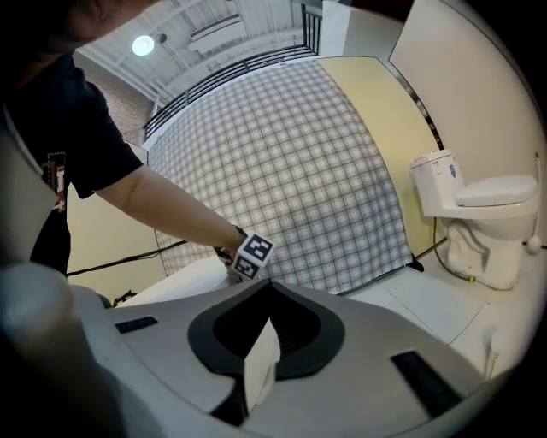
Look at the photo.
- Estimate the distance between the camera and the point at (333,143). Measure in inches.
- 25.7 inches.
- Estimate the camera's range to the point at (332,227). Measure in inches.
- 25.9 inches.
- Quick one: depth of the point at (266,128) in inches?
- 28.0 inches.
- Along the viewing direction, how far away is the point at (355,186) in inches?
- 25.2 inches.
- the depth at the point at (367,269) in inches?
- 24.6 inches.
